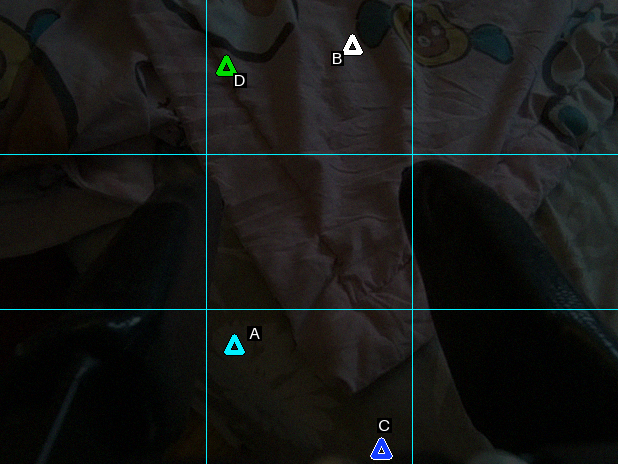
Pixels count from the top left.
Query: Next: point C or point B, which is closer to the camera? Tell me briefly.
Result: Point C is closer to the camera.
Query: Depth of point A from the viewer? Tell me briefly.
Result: Around 296mm.
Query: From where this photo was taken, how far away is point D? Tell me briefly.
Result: 335mm.
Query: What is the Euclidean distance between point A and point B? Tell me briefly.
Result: My estimate is 276mm.
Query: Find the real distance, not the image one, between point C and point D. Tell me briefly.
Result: Around 300mm.
